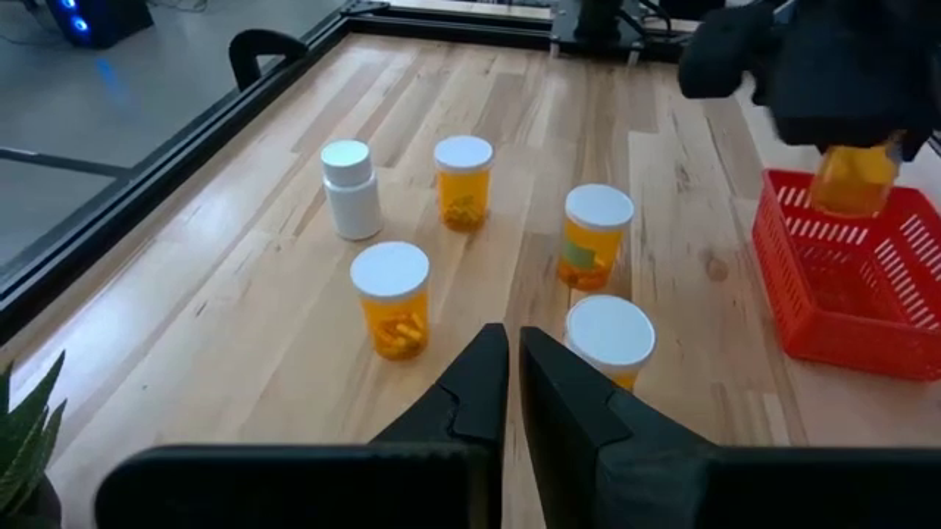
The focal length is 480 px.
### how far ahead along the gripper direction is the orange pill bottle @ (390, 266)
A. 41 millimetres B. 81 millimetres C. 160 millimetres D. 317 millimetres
C

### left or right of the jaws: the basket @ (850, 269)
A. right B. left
A

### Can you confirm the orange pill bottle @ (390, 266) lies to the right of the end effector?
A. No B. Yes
A

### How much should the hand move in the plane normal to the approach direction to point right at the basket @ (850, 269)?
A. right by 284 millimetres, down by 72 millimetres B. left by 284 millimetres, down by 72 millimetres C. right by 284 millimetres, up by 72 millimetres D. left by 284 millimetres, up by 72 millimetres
A

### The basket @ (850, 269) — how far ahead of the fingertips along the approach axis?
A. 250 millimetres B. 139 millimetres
A

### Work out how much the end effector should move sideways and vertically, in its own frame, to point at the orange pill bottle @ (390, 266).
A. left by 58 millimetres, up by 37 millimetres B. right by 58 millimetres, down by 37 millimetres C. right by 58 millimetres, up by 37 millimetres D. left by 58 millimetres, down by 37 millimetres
D

